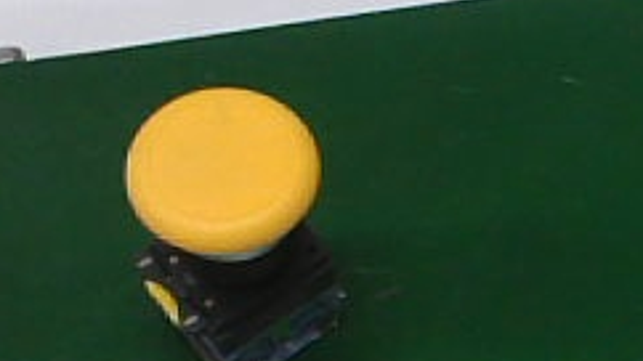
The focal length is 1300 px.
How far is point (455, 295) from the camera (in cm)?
33.2
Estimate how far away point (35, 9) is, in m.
0.447
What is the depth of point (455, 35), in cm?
36.9
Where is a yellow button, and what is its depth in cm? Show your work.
Position in the image: (221, 176)
Endpoints: (126, 172), (317, 172)
Apparent span = 317 - 126 = 191 px
True span ≈ 3.8 cm
Depth = focal length · true span / apparent span = 1300 · 3.8 / 191 = 25.9 cm
